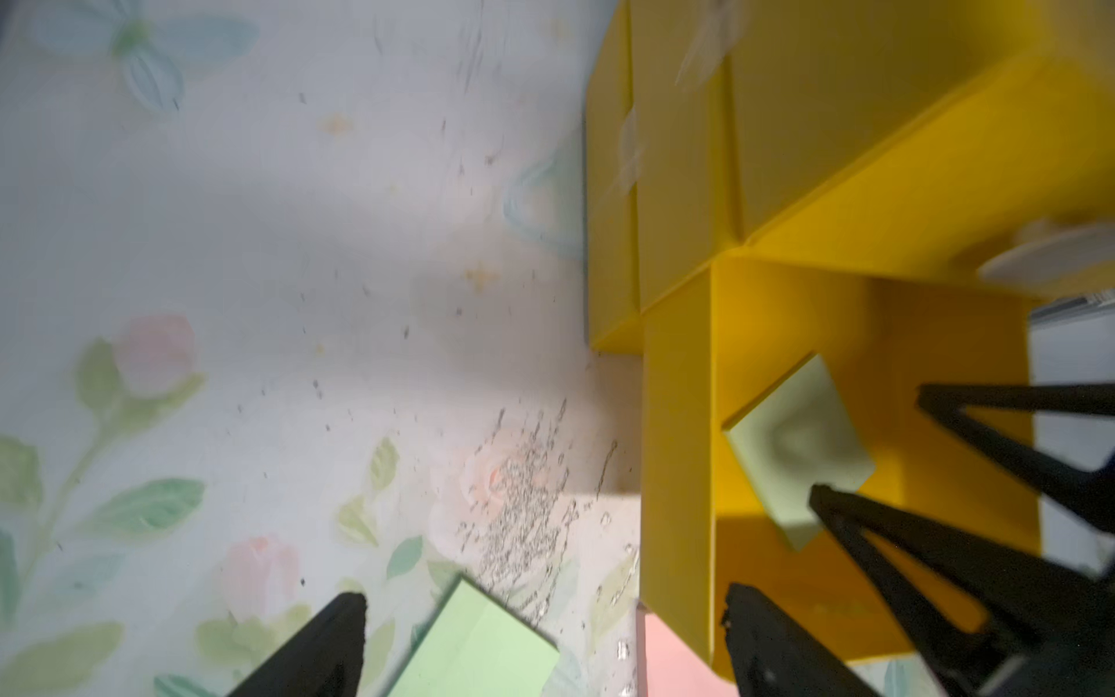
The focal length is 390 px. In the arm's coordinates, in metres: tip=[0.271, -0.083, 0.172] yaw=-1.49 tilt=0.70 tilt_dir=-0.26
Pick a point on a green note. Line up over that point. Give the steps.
Green note: at (482, 654)
Where the gripper would land: (475, 506)
Error right in the picture ≈ 0.006 m
Error up in the picture ≈ -0.083 m
Picture right, in the arm's axes = (cos(yaw), sin(yaw)) = (cos(-1.49), sin(-1.49)) = (0.081, -0.997)
Picture up, in the arm's axes = (-sin(yaw), cos(yaw)) = (0.997, 0.081)
Move = error right × picture right + error up × picture up = 0.006 × (0.081, -0.997) + (-0.083) × (0.997, 0.081) = (-0.082, -0.013) m
New position = tip + move = (0.271, -0.083) + (-0.082, -0.013) = (0.189, -0.096) m
Distance to move = √((-0.082)² + (-0.013)²) = 0.083 m
Lined up before moving (within 0.02 m)? 0.083 ≥ 0.02, so no
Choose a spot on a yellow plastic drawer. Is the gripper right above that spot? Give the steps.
Yellow plastic drawer: at (702, 327)
Where the gripper would land: (475, 506)
Error right in the picture ≈ 0.069 m
Error up in the picture ≈ 0.075 m
Picture right, in the arm's axes = (cos(yaw), sin(yaw)) = (cos(-1.49), sin(-1.49)) = (0.081, -0.997)
Picture up, in the arm's axes = (-sin(yaw), cos(yaw)) = (0.997, 0.081)
Move = error right × picture right + error up × picture up = 0.069 × (0.081, -0.997) + 0.075 × (0.997, 0.081) = (0.080, -0.063) m
New position = tip + move = (0.271, -0.083) + (0.080, -0.063) = (0.351, -0.146) m
Distance to move = √(0.080² + (-0.063)²) = 0.102 m
Lined up (within 0.02 m)? 0.102 ≥ 0.02, so no
